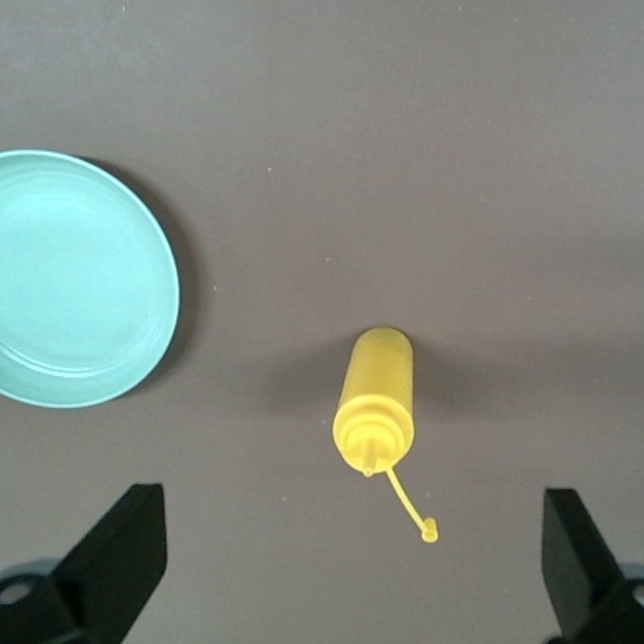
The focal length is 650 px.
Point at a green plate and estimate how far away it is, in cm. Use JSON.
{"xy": [49, 282], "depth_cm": 49.7}
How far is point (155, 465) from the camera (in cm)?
53.8
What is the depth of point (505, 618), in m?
0.567
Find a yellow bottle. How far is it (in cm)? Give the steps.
Location: (373, 430)
Opposite edges: (336, 444), (414, 433)
Apparent size = sqrt((414 - 336)^2 + (444 - 433)^2) = 79 px
Physical size ≈ 4.5 cm
Distance from the camera = focal length * physical size / apparent size = 650 * 4.5 / 79 = 37.0 cm
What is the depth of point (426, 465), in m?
0.533
